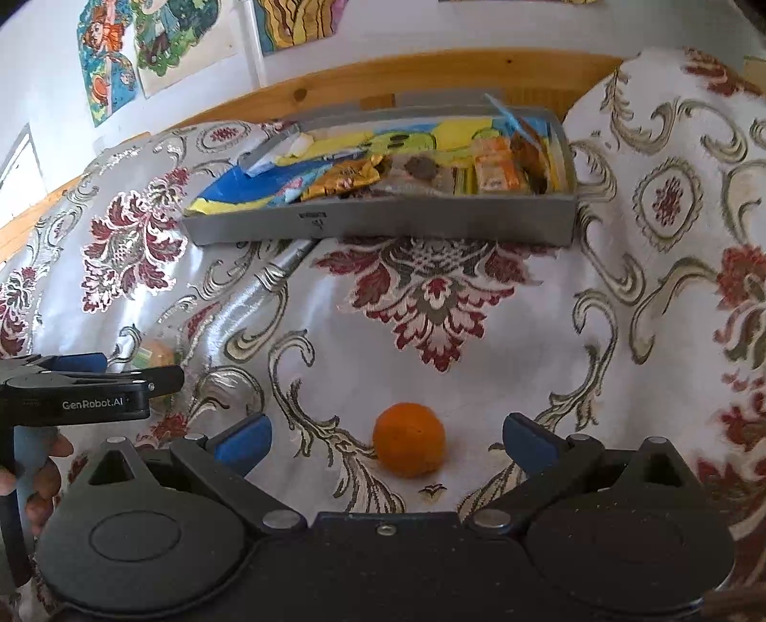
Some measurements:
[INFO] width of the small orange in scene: 3.8 cm
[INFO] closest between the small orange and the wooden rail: the small orange
